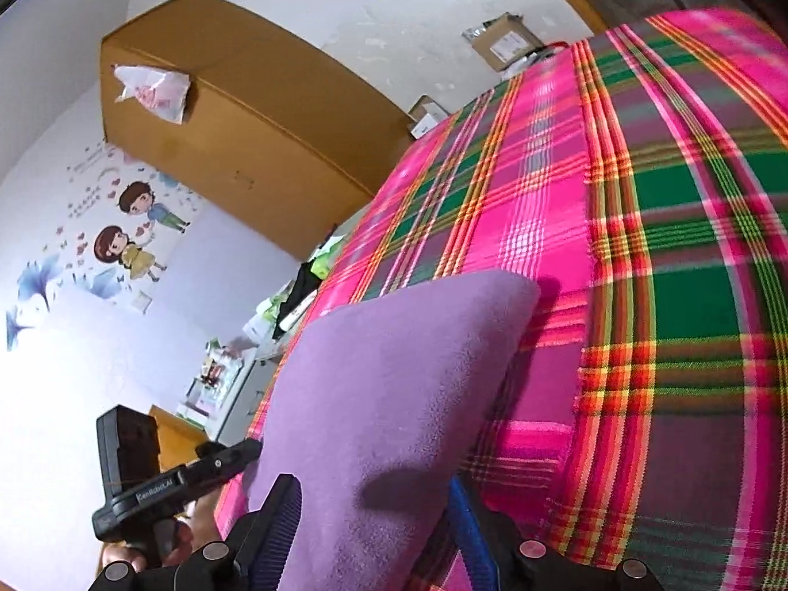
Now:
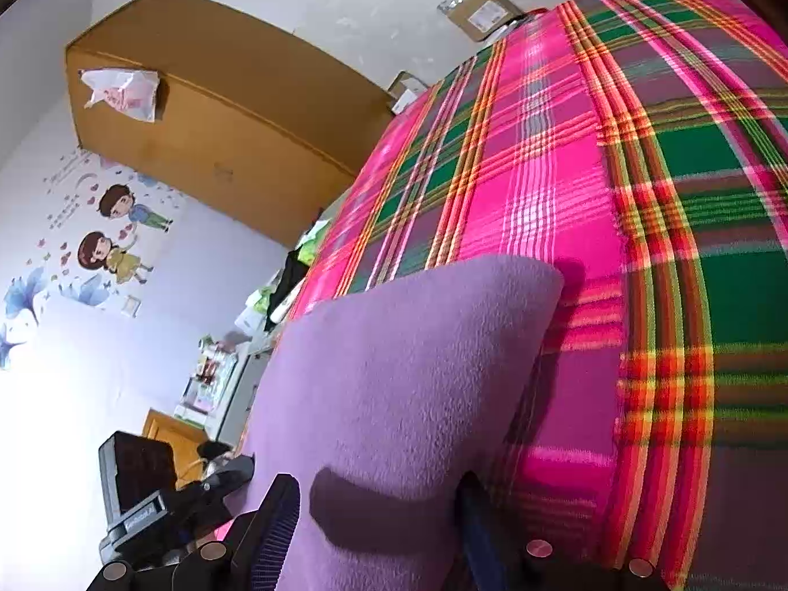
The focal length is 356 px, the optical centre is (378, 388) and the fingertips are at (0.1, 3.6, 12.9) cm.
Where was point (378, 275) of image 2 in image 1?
[391, 286]
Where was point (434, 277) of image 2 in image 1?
[440, 289]
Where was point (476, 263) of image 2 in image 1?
[476, 278]
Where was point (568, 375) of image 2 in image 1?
[540, 365]
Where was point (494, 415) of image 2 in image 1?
[480, 401]
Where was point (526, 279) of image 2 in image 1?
[514, 292]
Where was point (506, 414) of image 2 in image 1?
[489, 398]
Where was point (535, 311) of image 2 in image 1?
[518, 317]
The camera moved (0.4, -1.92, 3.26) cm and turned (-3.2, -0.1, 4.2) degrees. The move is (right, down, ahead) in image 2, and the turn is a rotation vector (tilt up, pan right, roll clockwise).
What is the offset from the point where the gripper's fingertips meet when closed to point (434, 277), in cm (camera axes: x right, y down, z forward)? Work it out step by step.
Same point in image 1: (440, 289)
Lens distortion: too large to triangulate
Depth ≈ 14.2 cm
Right of the camera ≈ 2.3 cm
Down from the camera ≈ -4.6 cm
Offset = (right, down, depth) - fingertips = (2.3, -4.6, 14.2) - (0.1, 3.6, 12.9) = (2.2, -8.2, 1.3) cm
Would the fingertips close on that exact spot? no
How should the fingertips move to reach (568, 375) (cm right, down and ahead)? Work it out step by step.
Same point in image 1: (540, 365)
Lens distortion: large, but it has little effect on this depth
Corrected for the turn = (540, 365) rotated by (3.2, 0.1, -4.2) degrees = (539, 333)
Disparity in y = 333 - 375 = -42 px
Pixels from centre = 333 - 388 = -55 px
Depth = (focal length * move down - pixels from centre * move ahead) / disparity = (356 * (-1.92) - (-55) * 3.26) / (-42) = (-683.52 - (-179.3)) / (-42) = -504.22 / (-42) = 12.0 cm
Right of the camera ≈ 7.1 cm
Down from the camera ≈ -0.5 cm
Offset = (right, down, depth) - fingertips = (7.1, -0.5, 12.0) - (0.1, 3.6, 12.9) = (7.0, -4.1, -0.9) cm
Would the fingertips close on that exact spot? no
